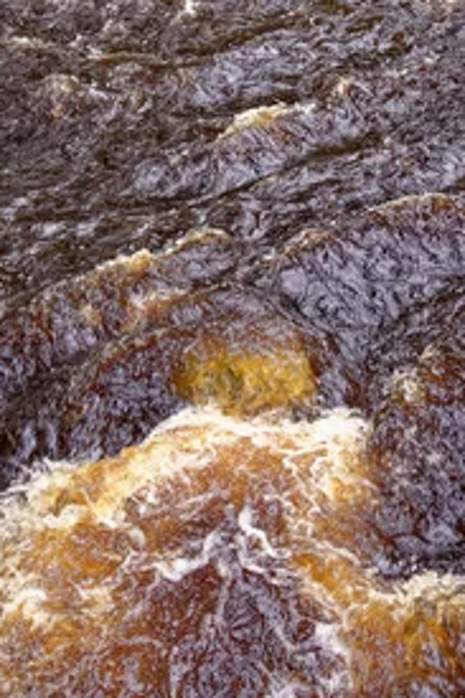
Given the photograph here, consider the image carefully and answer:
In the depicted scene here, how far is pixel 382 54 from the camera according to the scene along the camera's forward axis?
7.18 meters

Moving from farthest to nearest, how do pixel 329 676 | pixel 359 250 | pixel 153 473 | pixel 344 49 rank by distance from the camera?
pixel 344 49
pixel 359 250
pixel 153 473
pixel 329 676

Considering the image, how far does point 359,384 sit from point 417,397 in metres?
0.31

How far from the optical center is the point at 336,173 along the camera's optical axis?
5.95 m

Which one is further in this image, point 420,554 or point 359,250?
point 359,250

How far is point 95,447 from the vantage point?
4.35 meters

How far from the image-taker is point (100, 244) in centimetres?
559

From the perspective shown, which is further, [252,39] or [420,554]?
[252,39]

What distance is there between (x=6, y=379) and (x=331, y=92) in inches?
141

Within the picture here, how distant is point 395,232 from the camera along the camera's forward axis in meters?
5.35

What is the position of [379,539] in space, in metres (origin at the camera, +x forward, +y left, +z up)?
(3.89, -0.65, -0.83)

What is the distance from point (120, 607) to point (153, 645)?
0.73 ft

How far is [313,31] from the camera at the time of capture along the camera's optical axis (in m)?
7.62

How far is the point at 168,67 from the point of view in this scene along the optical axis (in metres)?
7.45

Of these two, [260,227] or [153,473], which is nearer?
[153,473]

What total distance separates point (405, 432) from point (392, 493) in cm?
35

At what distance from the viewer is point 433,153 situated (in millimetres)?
5959

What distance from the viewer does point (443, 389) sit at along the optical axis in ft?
14.5

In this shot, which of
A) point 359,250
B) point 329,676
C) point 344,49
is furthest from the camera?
point 344,49

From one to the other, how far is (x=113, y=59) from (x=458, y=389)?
4881 mm

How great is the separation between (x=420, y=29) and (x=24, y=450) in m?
5.34

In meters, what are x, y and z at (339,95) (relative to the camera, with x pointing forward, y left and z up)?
(6.62, -0.85, 2.02)

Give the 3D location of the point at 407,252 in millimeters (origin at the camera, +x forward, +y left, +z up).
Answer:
(5246, -1081, 604)
